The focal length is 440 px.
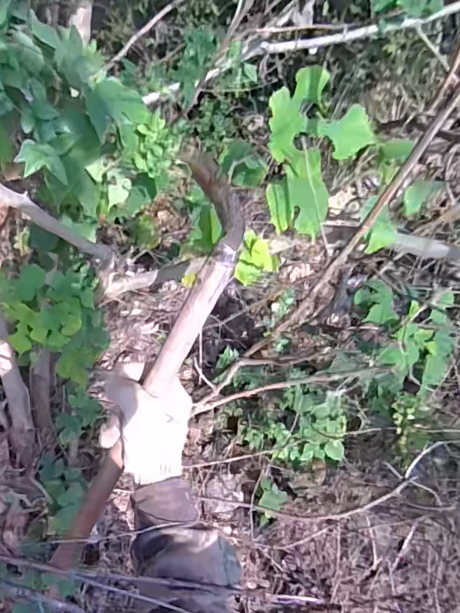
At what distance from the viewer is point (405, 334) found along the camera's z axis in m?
1.088

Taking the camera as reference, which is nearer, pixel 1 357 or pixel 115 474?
pixel 115 474

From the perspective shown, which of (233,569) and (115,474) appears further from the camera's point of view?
(115,474)

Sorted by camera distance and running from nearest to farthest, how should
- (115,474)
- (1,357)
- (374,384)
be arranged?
(115,474)
(1,357)
(374,384)

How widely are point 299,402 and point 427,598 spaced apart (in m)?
0.689

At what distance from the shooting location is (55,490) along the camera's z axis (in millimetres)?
814

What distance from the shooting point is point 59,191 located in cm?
53.1

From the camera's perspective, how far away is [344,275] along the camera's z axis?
1306 mm

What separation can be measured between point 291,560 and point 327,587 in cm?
11.6

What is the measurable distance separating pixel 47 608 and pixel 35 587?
60 millimetres

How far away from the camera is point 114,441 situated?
455 millimetres

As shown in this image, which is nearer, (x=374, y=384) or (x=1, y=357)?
(x=1, y=357)

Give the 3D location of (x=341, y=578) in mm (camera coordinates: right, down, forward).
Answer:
(320, 828, 1286)

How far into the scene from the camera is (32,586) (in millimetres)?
978

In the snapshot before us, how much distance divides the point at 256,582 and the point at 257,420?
19.37 inches

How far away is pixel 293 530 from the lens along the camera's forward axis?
1351 millimetres

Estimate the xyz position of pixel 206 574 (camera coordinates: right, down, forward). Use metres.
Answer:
(-0.024, 0.256, 0.386)

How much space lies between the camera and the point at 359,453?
1.326 m

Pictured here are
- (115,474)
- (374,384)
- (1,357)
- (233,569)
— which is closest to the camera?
(233,569)

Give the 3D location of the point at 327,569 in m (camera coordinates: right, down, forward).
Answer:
(0.288, 0.819, 1.317)

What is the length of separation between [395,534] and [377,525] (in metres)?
0.087

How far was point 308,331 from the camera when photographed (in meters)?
1.404

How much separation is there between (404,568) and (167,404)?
4.228 feet
